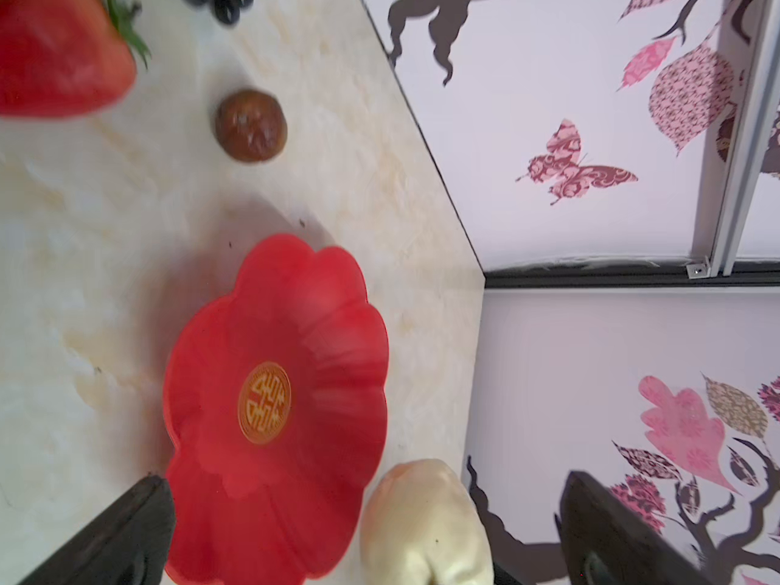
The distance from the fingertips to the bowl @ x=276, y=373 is 0.269 m.
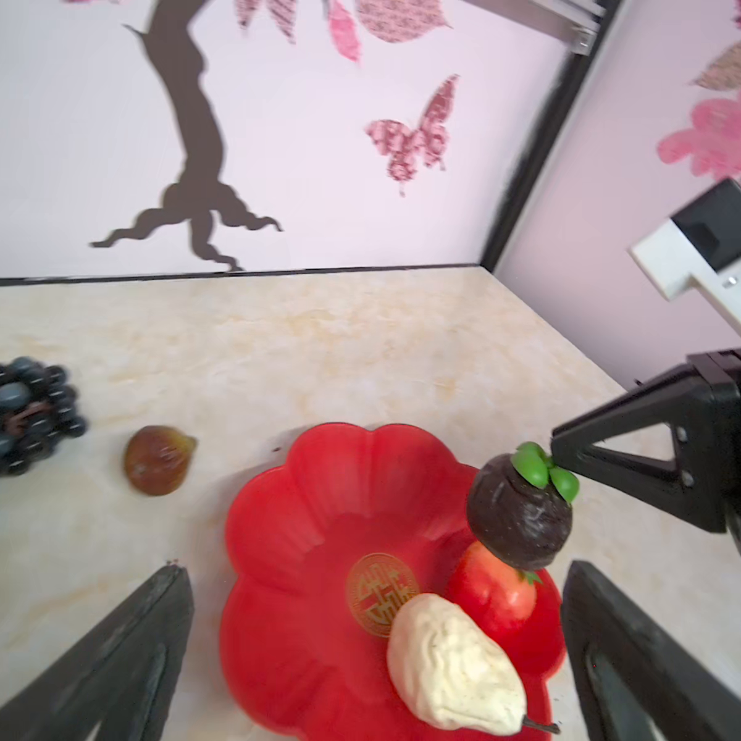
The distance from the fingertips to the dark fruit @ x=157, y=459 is 0.277 m.
